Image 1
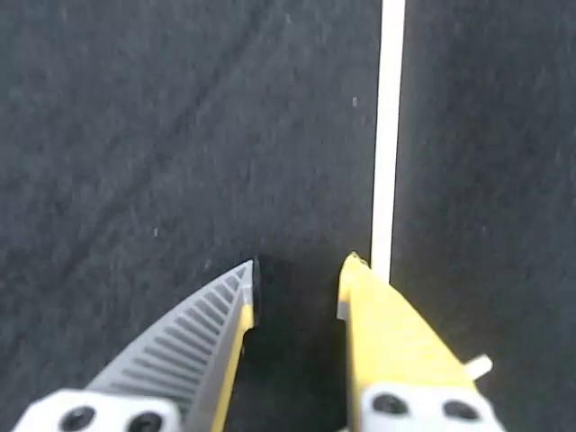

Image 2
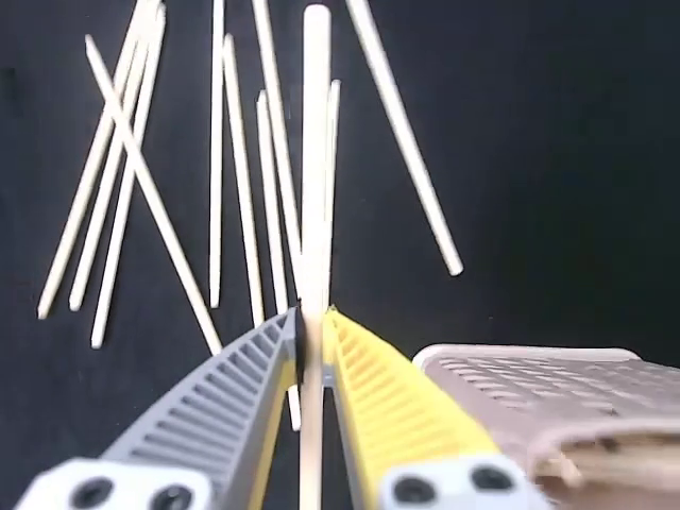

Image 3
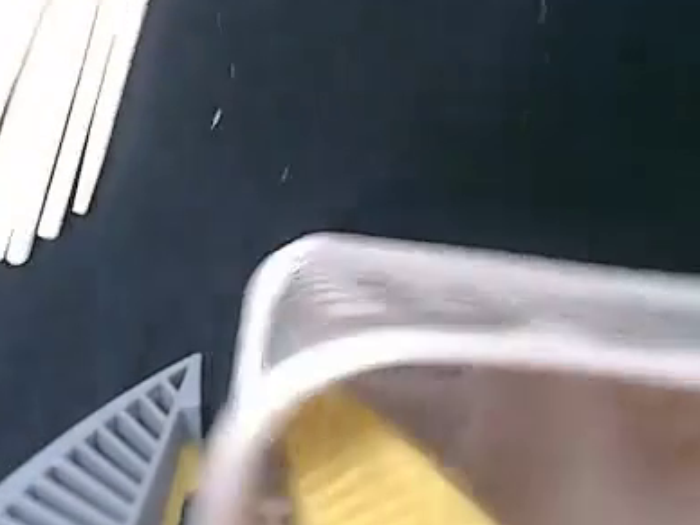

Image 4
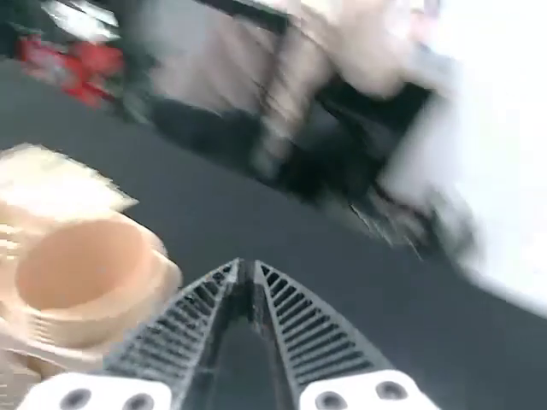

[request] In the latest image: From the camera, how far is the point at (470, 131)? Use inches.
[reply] 44.2 in.
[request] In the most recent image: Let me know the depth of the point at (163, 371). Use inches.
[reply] 3.3 in.
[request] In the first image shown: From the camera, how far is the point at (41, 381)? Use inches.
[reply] 5.4 in.
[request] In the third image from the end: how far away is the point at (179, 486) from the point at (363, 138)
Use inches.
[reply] 9.8 in.
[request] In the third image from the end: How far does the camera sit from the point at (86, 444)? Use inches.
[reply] 11.1 in.
